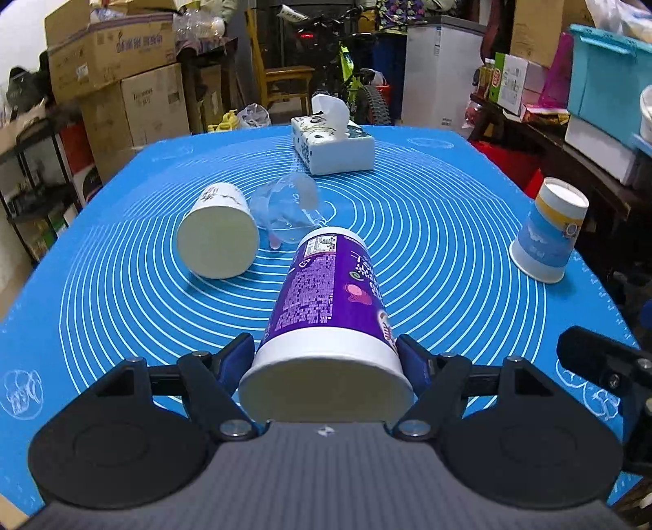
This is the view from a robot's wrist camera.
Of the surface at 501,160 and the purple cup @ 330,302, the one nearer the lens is the purple cup @ 330,302.
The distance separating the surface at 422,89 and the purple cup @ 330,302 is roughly one hundred seventy centimetres.
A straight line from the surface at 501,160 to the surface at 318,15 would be one hundred three centimetres long.
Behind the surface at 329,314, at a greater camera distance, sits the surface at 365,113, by seventy-two centimetres.
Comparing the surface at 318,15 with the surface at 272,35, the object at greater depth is the surface at 272,35.
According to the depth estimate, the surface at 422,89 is one hundred forty-one centimetres from the camera.
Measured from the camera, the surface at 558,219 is twenty-one centimetres away.
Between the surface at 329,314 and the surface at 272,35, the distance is three hundred twelve centimetres.
